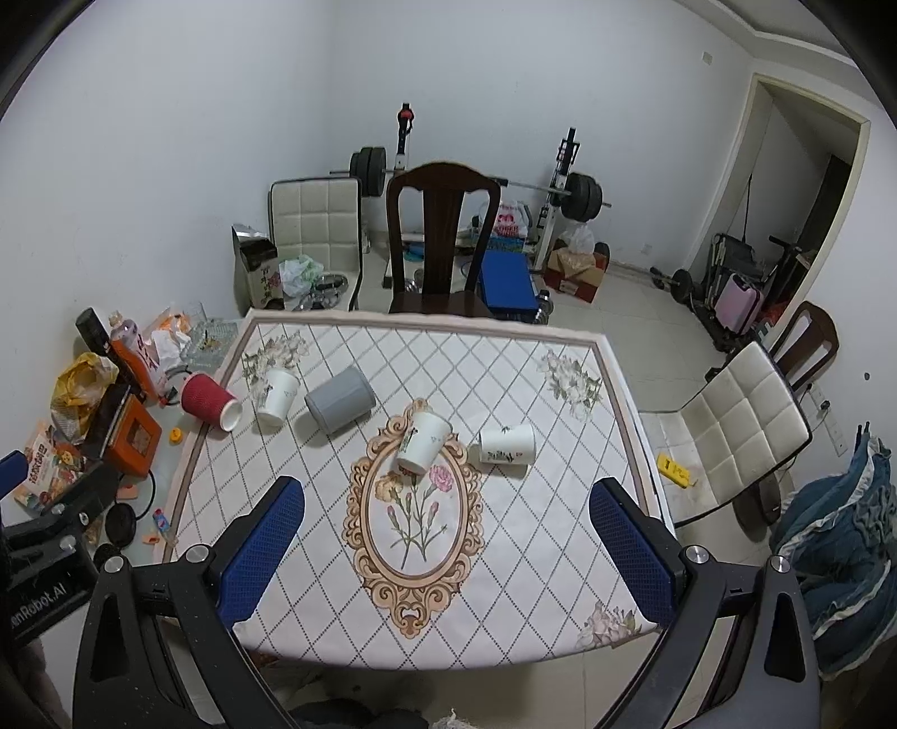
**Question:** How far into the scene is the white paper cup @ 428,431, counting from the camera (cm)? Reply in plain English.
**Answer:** In camera coordinates, the white paper cup @ 428,431 has a depth of 53.4 cm.

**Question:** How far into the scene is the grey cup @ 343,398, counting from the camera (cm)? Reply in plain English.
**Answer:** In camera coordinates, the grey cup @ 343,398 has a depth of 54.6 cm.

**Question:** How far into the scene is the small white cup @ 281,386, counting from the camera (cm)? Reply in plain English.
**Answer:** In camera coordinates, the small white cup @ 281,386 has a depth of 56.4 cm.

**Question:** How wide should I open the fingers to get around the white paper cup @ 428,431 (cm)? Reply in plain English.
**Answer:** A grasp on the white paper cup @ 428,431 requires a jaw opening of about 5.9 cm.

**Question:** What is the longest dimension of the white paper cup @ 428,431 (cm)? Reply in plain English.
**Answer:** The estimate for the length of the white paper cup @ 428,431 is 9.6 cm.

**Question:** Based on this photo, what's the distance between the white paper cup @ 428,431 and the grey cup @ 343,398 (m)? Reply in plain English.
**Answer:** The actual distance between the white paper cup @ 428,431 and the grey cup @ 343,398 is close to 0.147 m.

